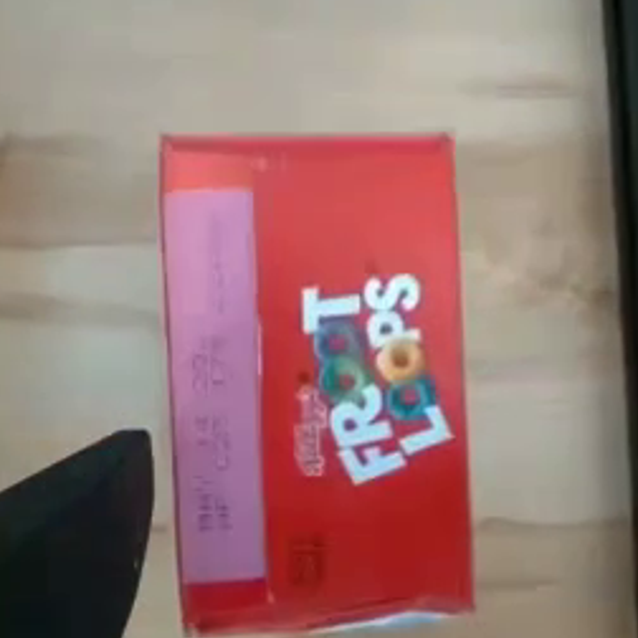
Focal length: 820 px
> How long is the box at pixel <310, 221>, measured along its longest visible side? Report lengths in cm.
7.2 cm
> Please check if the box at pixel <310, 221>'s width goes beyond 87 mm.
no
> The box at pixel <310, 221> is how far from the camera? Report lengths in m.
0.120 m
